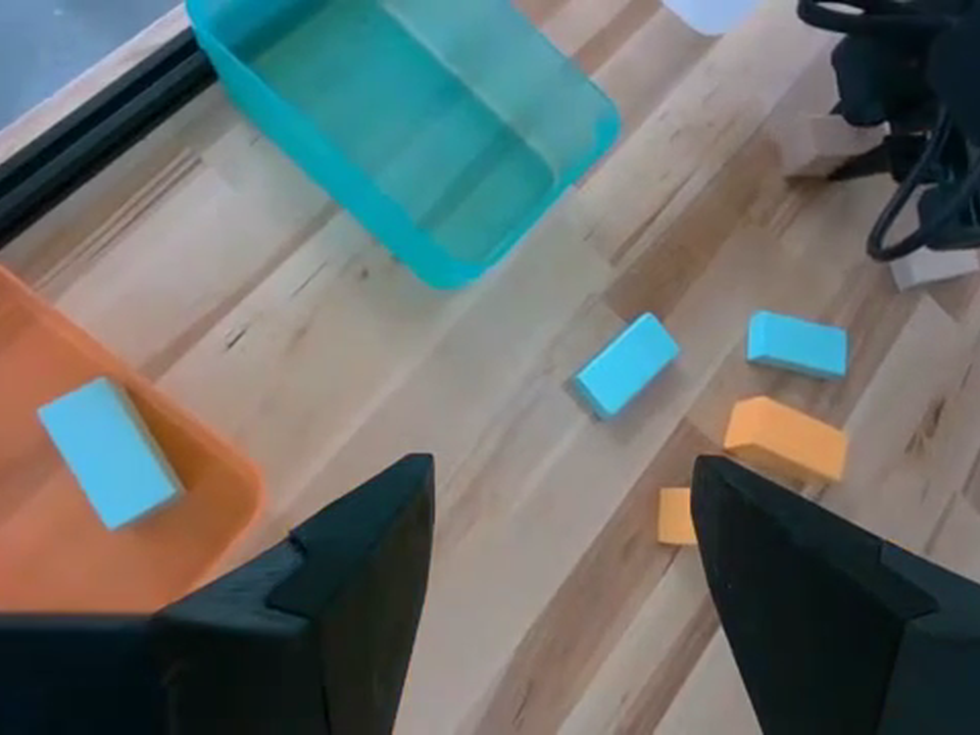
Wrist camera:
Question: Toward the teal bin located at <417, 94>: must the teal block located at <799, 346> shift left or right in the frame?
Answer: Left

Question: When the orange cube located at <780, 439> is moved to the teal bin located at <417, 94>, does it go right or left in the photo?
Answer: Left

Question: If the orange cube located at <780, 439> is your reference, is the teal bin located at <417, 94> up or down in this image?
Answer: Up

